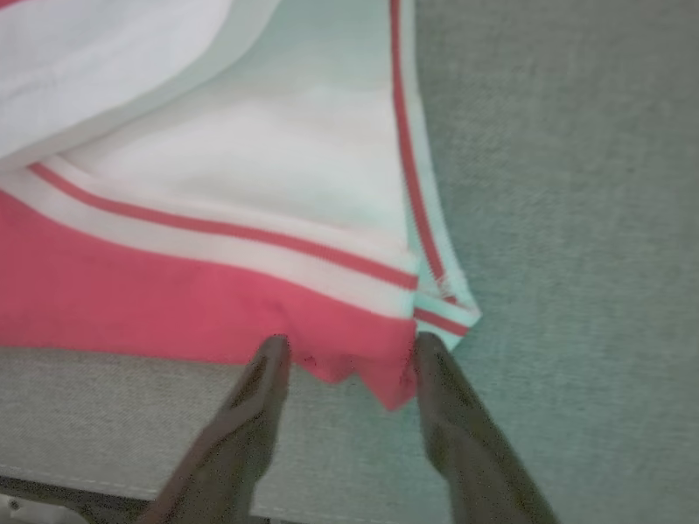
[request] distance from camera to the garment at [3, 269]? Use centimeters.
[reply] roughly 14.3 cm
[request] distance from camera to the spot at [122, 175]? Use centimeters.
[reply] roughly 13.1 cm
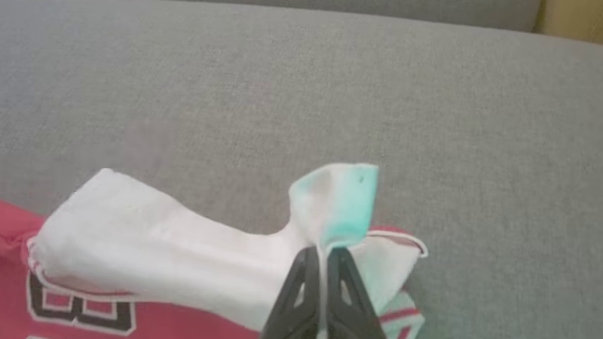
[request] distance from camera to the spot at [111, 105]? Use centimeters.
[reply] roughly 27.9 cm
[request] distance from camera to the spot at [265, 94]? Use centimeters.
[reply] roughly 27.5 cm
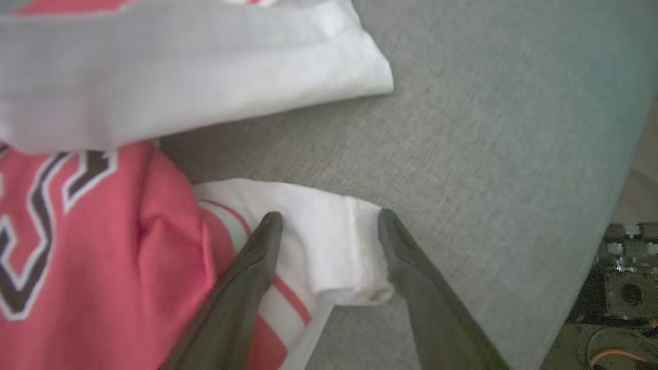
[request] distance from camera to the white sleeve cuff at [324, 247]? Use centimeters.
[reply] roughly 9.7 cm
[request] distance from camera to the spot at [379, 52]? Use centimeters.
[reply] roughly 11.7 cm
